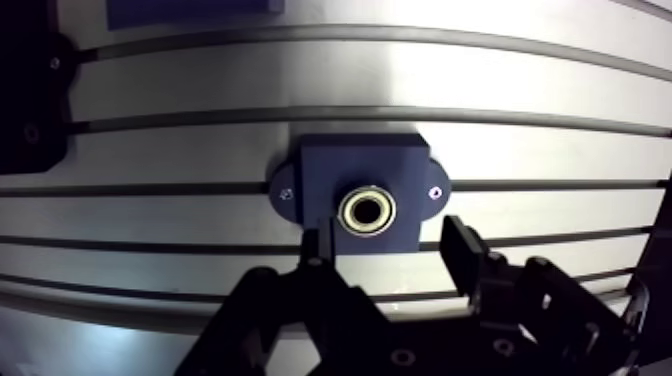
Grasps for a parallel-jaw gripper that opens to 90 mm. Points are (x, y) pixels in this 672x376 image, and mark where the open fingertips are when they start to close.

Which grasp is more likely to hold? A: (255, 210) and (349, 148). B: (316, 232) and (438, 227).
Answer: B

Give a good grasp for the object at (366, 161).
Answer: [[340, 247], [359, 122]]

